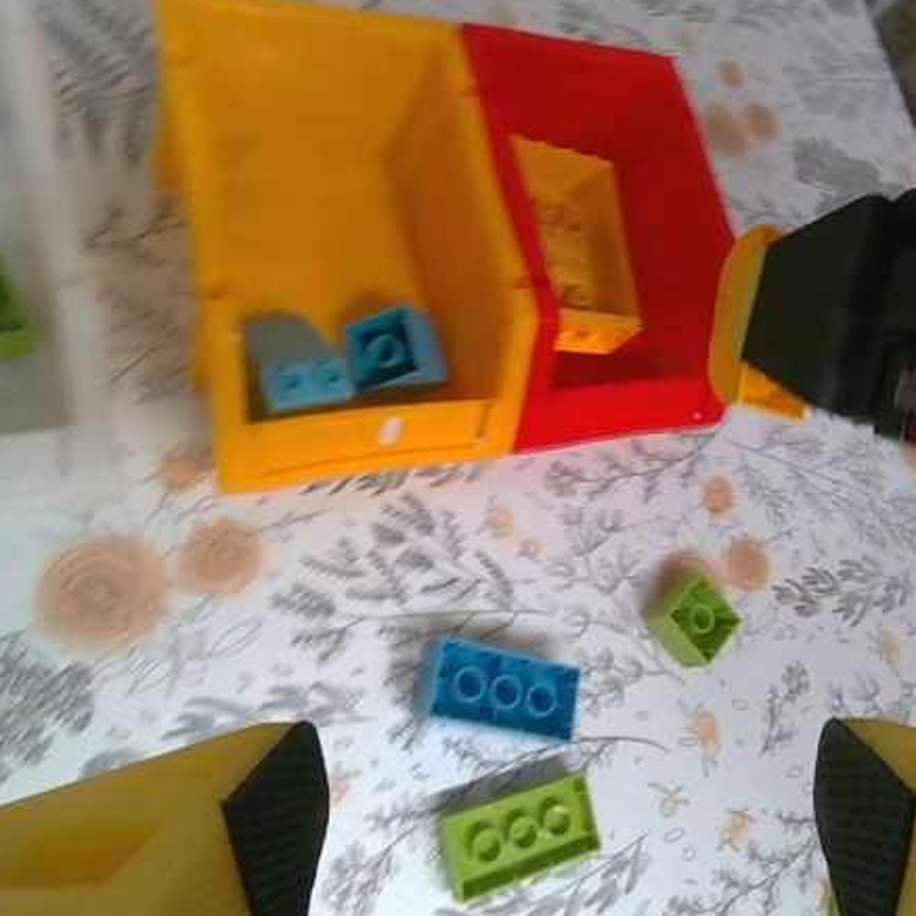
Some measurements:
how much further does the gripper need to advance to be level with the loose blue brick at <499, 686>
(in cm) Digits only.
18.9
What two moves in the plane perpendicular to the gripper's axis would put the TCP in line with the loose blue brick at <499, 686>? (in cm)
left: 2.5, down: 15.6
